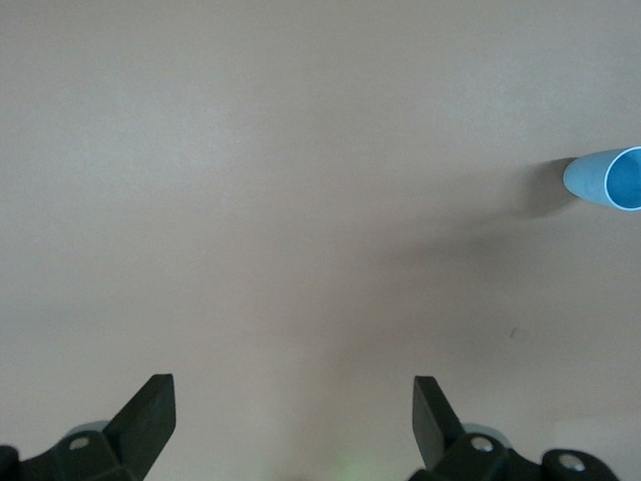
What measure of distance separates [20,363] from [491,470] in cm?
74.7

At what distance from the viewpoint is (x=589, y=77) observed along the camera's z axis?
56.7 cm

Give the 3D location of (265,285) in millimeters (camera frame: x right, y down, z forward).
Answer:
(-84, 69, 611)

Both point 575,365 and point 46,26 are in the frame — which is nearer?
point 46,26

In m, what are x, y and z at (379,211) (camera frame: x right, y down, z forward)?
(0.085, -0.042, 0.594)

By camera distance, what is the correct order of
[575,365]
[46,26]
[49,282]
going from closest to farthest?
[46,26] → [49,282] → [575,365]

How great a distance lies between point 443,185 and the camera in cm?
59.0

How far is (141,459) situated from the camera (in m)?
0.124

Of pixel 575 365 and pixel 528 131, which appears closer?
pixel 528 131

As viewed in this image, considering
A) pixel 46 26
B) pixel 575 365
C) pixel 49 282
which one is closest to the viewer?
pixel 46 26

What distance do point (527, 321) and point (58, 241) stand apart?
725mm

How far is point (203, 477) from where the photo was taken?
0.673 metres

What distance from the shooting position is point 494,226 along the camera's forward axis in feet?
1.980

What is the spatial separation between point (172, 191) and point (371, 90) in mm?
316

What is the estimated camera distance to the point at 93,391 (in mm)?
637

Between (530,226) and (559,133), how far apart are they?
138 mm

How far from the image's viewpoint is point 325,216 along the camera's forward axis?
0.594m

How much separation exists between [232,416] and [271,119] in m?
0.469

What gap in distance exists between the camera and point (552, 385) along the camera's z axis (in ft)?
2.158

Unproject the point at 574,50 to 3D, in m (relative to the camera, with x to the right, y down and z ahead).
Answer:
(0.350, -0.262, 0.559)

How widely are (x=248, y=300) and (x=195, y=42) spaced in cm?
36.9

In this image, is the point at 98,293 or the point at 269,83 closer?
the point at 269,83

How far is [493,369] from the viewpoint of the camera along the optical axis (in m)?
0.649
